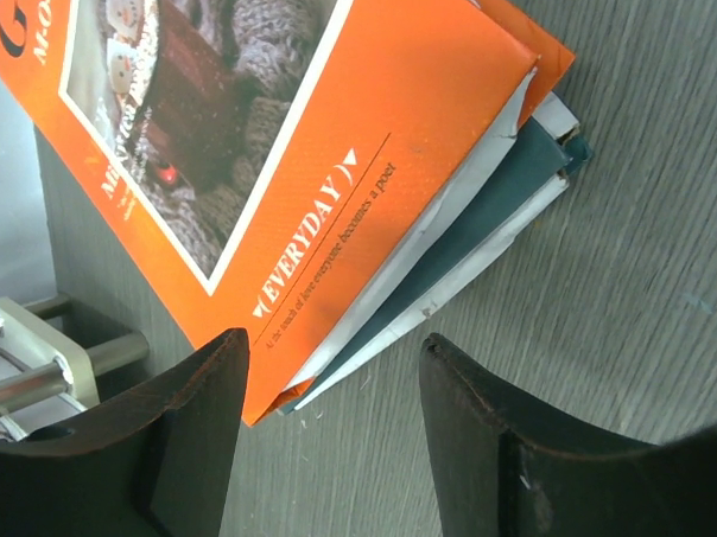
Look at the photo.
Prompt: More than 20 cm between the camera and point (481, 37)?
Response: No

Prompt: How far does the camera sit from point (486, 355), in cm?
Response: Approximately 20.8 cm

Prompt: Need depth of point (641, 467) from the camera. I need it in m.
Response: Approximately 0.044 m

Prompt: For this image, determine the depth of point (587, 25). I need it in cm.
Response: Approximately 15.7 cm

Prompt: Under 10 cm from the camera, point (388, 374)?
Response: No

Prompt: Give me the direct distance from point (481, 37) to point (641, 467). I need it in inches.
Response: Approximately 3.9 in

